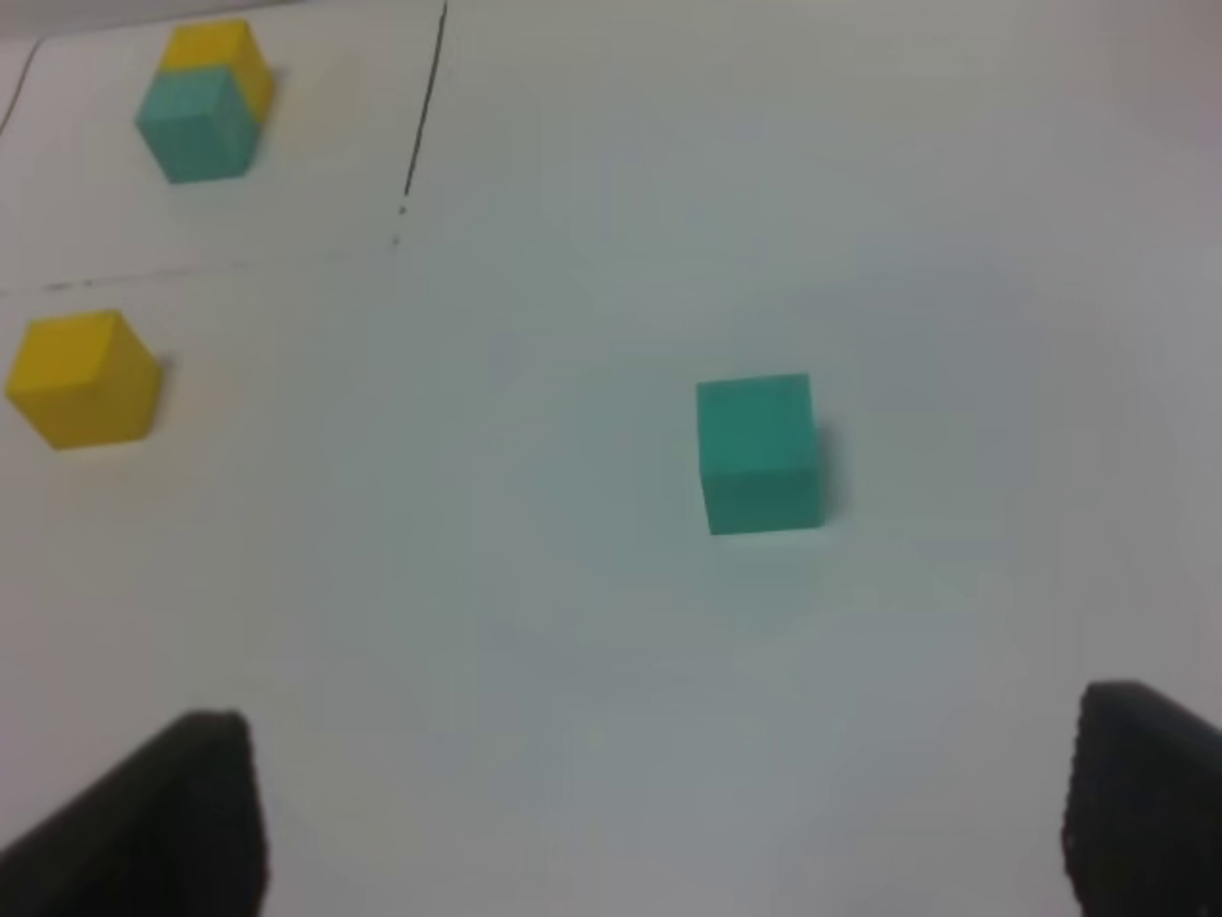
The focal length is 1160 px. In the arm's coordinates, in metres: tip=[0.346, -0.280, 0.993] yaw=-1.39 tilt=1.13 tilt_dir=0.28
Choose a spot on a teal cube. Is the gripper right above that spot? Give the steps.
Teal cube: pixel (760, 467)
Spot straight below the gripper: below the picture
Gap right in the picture ≈ 0.020 m
Gap up in the picture ≈ 0.197 m
Picture right, in the arm's axes = (cos(yaw), sin(yaw)) = (cos(-1.39), sin(-1.39)) = (0.180, -0.984)
Picture up, in the arm's axes = (-sin(yaw), cos(yaw)) = (0.984, 0.180)
Move = gap right * picture right + gap up * picture up = 0.020 * (0.180, -0.984) + 0.197 * (0.984, 0.180) = (0.197, 0.016) m
New position = tip + move = (0.346, -0.280) + (0.197, 0.016) = (0.543, -0.264) m
Length of the move = sqrt(0.197^2 + 0.016^2) = 0.198 m
Lined up (within 0.02 m)? 0.198 >= 0.02, so no
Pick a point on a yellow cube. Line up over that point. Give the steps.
Yellow cube: pixel (83, 381)
Spot straight below the gripper: below the picture
Gap right in the picture ≈ -0.239 m
Gap up in the picture ≈ 0.274 m
Picture right, in the arm's axes = (cos(yaw), sin(yaw)) = (cos(-1.39), sin(-1.39)) = (0.180, -0.984)
Picture up, in the arm's axes = (-sin(yaw), cos(yaw)) = (0.984, 0.180)
Move = gap right * picture right + gap up * picture up = -0.239 * (0.180, -0.984) + 0.274 * (0.984, 0.180) = (0.227, 0.284) m
New position = tip + move = (0.346, -0.280) + (0.227, 0.284) = (0.573, 0.004) m
Length of the move = sqrt(0.227^2 + 0.284^2) = 0.364 m
Already lined up (within 0.02 m)? 0.364 >= 0.02, so no
